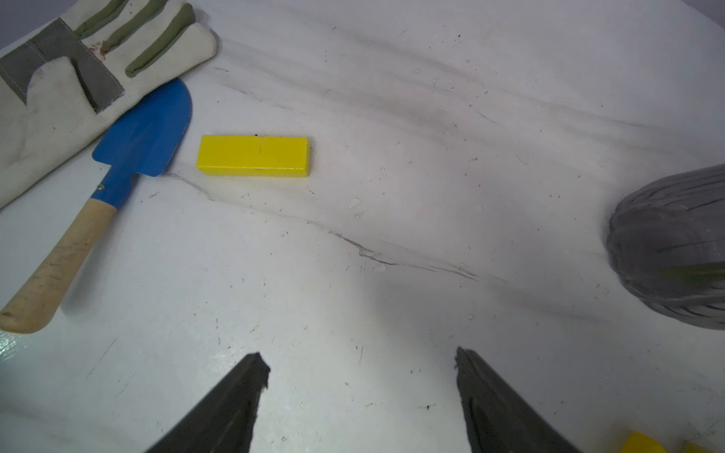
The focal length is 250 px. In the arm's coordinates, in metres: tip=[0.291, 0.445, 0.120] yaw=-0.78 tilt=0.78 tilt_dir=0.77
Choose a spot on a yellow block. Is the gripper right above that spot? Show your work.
Yellow block: at (230, 154)
Spot straight below the gripper: (356, 339)
Error right in the picture ~ -0.109 m
Error up in the picture ~ 0.136 m
Picture right, in the arm's axes = (cos(yaw), sin(yaw)) = (cos(-0.78), sin(-0.78)) = (0.711, -0.703)
Picture up, in the arm's axes = (-sin(yaw), cos(yaw)) = (0.703, 0.711)
Move = error right * picture right + error up * picture up = -0.109 * (0.711, -0.703) + 0.136 * (0.703, 0.711) = (0.018, 0.173) m
Goal = tip + move = (0.291, 0.445) + (0.018, 0.173) = (0.309, 0.618) m
Length of the move = sqrt(0.018**2 + 0.173**2) = 0.174 m
Lined up (within 0.02 m)? 0.174 >= 0.02, so no
